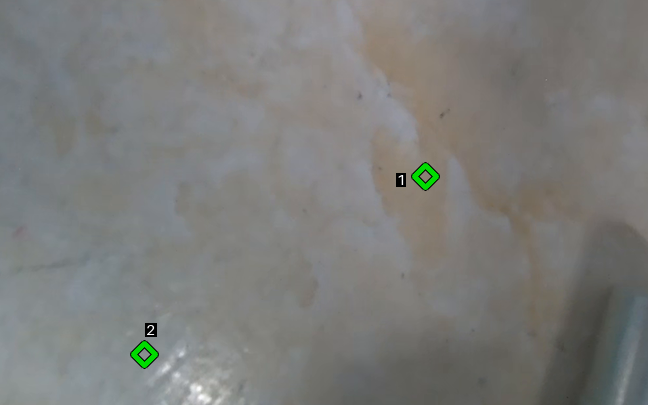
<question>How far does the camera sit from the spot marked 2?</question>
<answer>Depth: 0.100 m.</answer>
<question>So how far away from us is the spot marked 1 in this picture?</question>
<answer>Roughly 0.094 m.</answer>
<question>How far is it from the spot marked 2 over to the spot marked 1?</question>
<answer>0.070 m or so.</answer>
